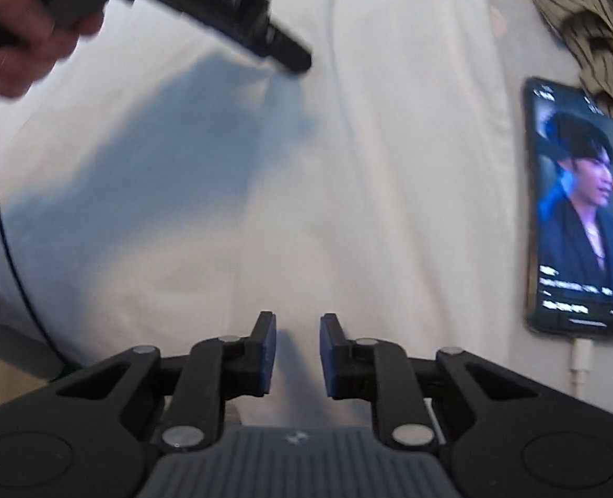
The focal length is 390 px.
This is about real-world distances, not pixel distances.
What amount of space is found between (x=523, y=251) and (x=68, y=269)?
0.857ft

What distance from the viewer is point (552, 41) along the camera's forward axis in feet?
0.719

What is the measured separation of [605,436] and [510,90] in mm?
223

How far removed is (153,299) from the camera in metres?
0.199

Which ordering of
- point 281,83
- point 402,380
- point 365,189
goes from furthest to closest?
point 281,83 > point 365,189 > point 402,380

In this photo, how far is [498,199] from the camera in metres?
0.177

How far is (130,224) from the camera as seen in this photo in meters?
0.214

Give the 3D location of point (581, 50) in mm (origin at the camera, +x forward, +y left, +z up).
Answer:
(208, -205, 143)

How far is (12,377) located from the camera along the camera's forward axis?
68.4cm

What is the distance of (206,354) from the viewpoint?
91 millimetres

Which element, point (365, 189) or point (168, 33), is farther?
point (168, 33)

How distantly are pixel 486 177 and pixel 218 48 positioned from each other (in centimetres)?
20.3

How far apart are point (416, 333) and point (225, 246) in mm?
104

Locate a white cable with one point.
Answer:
(578, 365)

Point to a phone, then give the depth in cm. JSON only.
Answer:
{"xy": [580, 208], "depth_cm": 17.3}

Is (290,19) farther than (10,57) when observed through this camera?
Yes

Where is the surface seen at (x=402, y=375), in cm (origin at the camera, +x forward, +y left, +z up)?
(8.3, -2.1, -2.9)

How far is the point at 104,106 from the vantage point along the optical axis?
253mm

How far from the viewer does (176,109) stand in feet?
0.781
